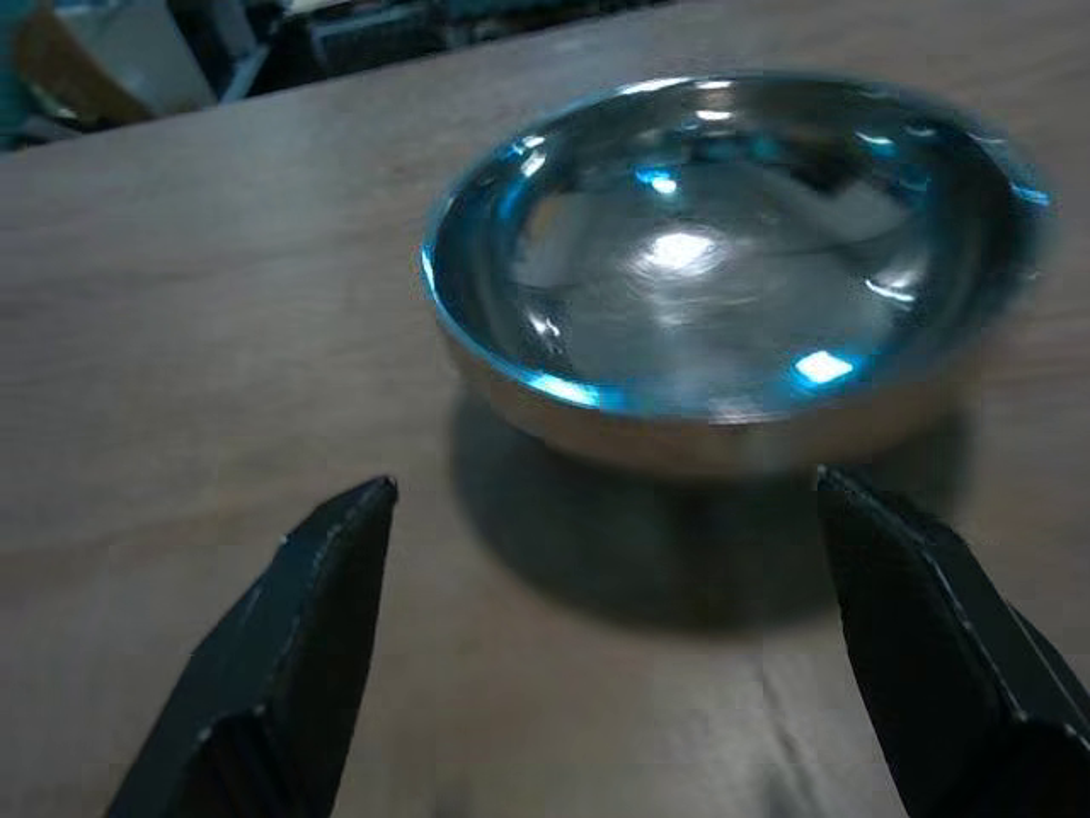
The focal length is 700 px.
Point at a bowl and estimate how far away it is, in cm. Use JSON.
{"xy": [751, 273], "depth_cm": 23.2}
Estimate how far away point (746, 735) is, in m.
0.148
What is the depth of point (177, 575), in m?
0.206
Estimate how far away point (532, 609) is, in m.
0.176
